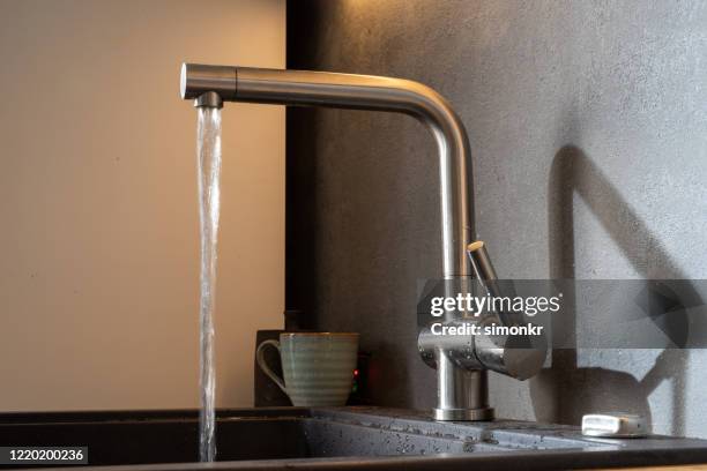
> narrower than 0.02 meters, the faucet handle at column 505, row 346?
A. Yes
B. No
B
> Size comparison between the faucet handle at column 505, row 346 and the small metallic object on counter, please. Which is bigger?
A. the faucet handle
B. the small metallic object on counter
A
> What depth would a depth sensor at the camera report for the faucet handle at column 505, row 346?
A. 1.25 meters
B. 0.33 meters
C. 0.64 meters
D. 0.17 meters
A
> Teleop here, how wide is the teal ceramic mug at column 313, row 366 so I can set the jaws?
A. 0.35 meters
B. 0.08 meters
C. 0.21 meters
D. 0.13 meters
B
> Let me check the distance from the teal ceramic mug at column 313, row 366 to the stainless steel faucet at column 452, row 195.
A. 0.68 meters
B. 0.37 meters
B
